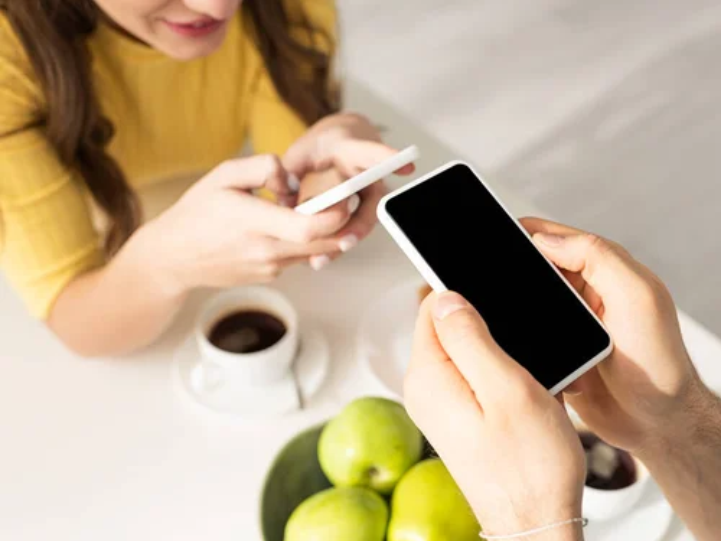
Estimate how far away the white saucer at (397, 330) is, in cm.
87.7
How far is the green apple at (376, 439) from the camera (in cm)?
66.3
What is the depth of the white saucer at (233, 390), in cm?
80.9
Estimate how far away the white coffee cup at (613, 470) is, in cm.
70.5
